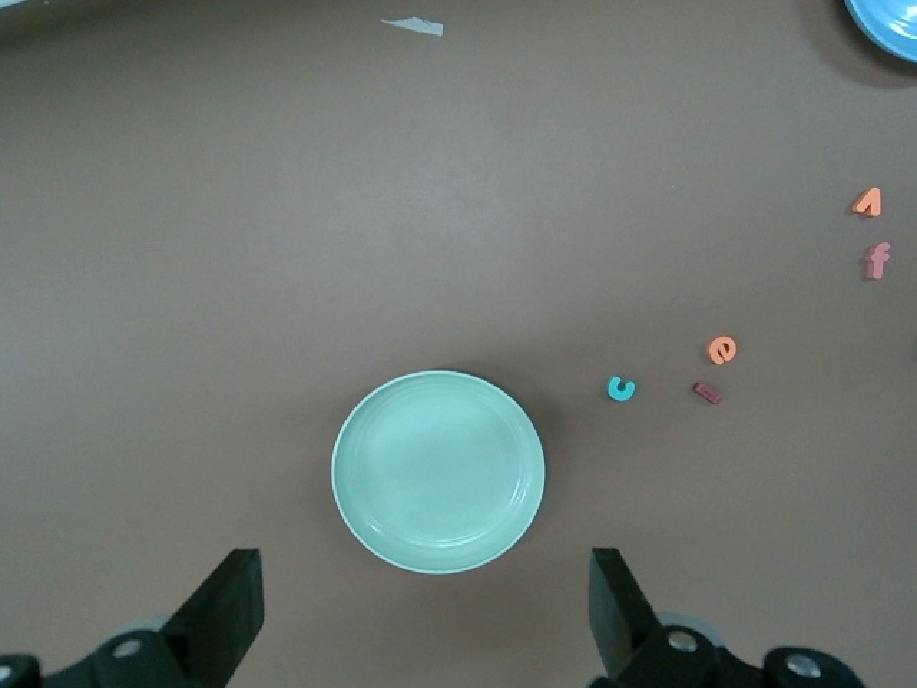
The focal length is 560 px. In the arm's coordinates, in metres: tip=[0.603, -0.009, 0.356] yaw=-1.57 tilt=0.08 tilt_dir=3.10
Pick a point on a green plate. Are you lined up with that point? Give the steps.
Green plate: pixel (437, 466)
Going straight down, the gripper lands at: (453, 351)
Gap right in the picture: about -0.017 m
Gap up in the picture: about -0.111 m
Picture right, in the arm's axes = (cos(yaw), sin(yaw)) = (cos(-1.57), sin(-1.57)) = (0.001, -1.000)
Picture up, in the arm's axes = (-sin(yaw), cos(yaw)) = (1.000, 0.001)
Move = gap right * picture right + gap up * picture up = -0.017 * (0.001, -1.000) + (-0.111) * (1.000, 0.001) = (-0.111, 0.017) m
New position = tip + move = (0.603, -0.009) + (-0.111, 0.017) = (0.492, 0.008) m
Distance to move = sqrt((-0.111)^2 + 0.017^2) = 0.112 m
Lined up (within 0.02 m)? 0.112 >= 0.02, so no
